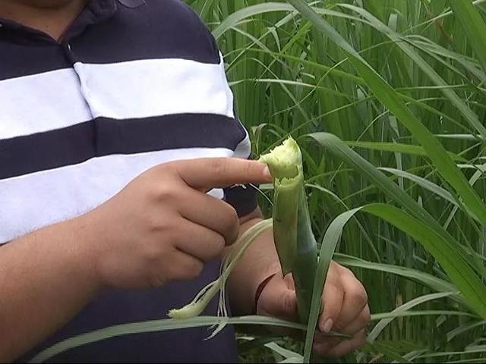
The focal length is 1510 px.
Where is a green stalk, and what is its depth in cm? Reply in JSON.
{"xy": [293, 222], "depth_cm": 129.4}
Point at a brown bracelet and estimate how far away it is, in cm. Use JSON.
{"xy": [261, 290], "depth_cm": 162.9}
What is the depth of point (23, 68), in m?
1.613
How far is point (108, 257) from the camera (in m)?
1.381
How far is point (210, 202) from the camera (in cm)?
136.9
